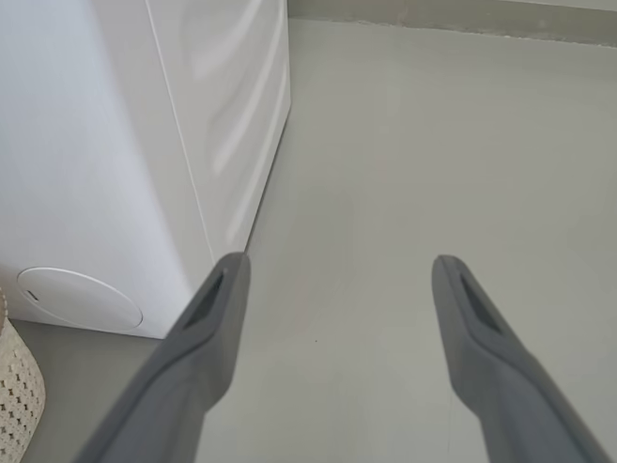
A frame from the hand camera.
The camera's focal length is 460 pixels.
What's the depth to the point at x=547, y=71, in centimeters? 75 centimeters.
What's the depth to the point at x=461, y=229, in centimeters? 54 centimeters.
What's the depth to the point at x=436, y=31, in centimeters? 84 centimeters.
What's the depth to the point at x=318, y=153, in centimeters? 63 centimeters.
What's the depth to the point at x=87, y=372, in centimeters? 44 centimeters.
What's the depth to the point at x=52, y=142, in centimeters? 26 centimeters.
